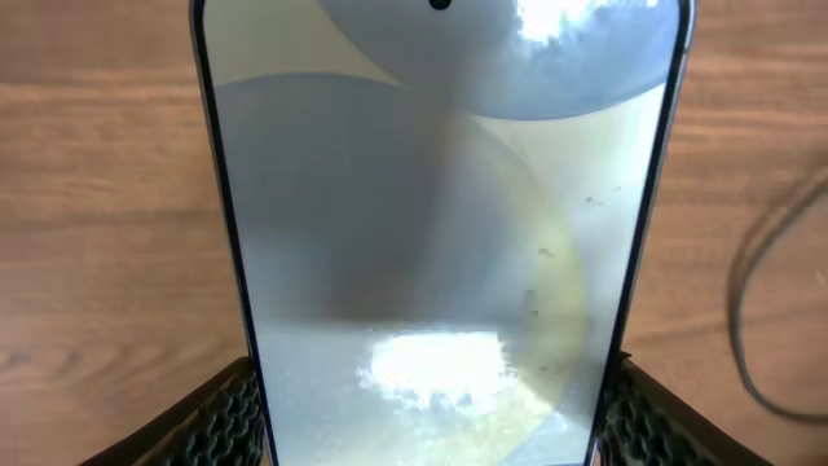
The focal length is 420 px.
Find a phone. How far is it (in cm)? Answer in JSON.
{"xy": [441, 128], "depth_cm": 7.3}
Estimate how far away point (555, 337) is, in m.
0.087
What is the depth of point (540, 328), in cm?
8.6
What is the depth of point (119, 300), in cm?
25.5
